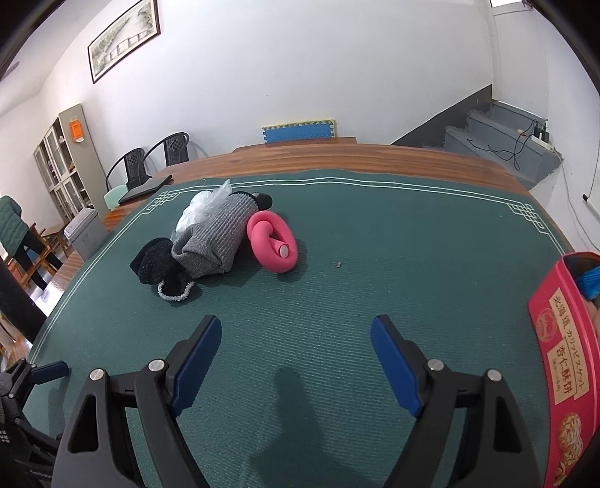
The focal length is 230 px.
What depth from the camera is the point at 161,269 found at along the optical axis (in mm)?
192

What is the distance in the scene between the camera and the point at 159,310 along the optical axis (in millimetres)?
192

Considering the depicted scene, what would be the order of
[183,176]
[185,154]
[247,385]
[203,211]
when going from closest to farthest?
[247,385], [203,211], [183,176], [185,154]

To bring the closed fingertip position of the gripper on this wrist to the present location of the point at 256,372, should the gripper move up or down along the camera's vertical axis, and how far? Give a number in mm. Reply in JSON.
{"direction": "down", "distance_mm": 43}

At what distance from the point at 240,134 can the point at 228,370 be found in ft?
6.620

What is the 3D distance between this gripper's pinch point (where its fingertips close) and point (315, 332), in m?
0.038

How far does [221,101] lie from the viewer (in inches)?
61.04

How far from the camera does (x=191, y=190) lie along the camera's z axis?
0.394 meters

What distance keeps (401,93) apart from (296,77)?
2.667 feet

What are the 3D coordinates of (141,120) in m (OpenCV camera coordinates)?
(-1.596, -1.410, 1.687)

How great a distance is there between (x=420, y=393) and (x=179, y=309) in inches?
7.86

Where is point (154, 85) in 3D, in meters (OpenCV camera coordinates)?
(-1.334, -1.624, 1.421)

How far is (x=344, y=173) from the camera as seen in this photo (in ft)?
1.128

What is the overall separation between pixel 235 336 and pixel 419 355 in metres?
0.132

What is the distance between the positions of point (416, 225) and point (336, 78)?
66.38 inches

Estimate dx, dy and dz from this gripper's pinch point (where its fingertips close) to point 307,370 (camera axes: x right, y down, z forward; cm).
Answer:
(0.7, 3.8, 0.9)

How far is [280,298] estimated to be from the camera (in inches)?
7.34

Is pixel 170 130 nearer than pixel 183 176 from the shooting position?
No

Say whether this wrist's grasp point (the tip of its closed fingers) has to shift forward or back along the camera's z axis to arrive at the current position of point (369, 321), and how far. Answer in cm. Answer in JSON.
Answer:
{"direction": "forward", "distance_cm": 2.9}

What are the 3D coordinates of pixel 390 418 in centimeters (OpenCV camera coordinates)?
(5.8, 9.7, 10.4)

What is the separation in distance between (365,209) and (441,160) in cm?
28.5

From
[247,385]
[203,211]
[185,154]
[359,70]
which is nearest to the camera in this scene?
[247,385]

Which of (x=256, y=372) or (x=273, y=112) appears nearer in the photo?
(x=256, y=372)

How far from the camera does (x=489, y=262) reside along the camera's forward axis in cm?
17.3

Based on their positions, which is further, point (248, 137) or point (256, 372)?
point (248, 137)

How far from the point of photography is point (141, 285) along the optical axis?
0.223 metres

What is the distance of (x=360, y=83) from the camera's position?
130.4 centimetres
